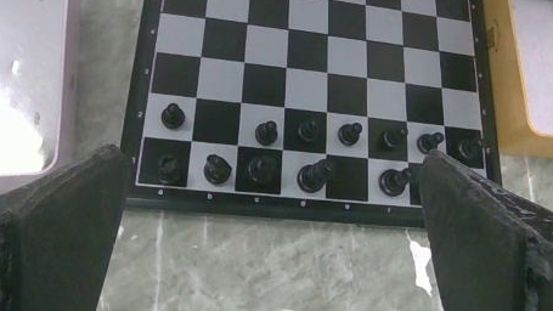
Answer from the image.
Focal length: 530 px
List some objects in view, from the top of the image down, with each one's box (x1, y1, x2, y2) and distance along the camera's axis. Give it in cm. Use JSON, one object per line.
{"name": "black chess piece", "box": [160, 102, 186, 130], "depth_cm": 35.3}
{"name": "black chess piece", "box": [338, 123, 363, 147], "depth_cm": 37.4}
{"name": "black chess piece", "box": [203, 154, 232, 186], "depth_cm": 33.9}
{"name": "black chess piece", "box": [297, 159, 334, 193], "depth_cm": 34.8}
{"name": "black chess piece", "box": [379, 168, 412, 197], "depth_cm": 37.3}

